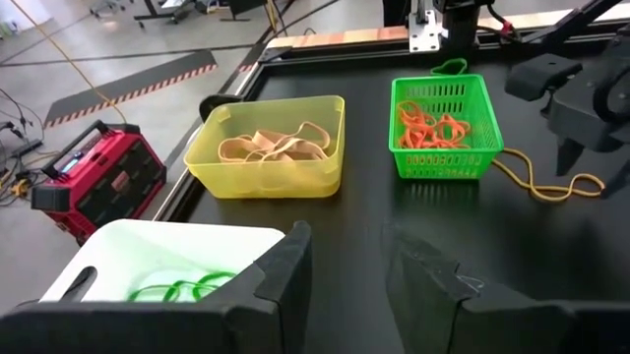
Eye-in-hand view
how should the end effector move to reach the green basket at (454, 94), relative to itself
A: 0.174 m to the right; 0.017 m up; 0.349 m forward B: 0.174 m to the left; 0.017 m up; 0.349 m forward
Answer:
A
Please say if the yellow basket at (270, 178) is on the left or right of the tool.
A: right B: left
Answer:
B
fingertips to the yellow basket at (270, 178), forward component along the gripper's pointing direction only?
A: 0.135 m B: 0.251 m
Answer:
B
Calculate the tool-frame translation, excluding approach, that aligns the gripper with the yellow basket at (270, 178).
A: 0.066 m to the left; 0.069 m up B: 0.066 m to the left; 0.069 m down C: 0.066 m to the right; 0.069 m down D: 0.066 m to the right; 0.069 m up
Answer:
B
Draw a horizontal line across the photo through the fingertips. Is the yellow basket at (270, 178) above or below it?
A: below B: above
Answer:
B
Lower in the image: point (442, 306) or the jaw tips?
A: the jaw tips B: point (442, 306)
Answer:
B
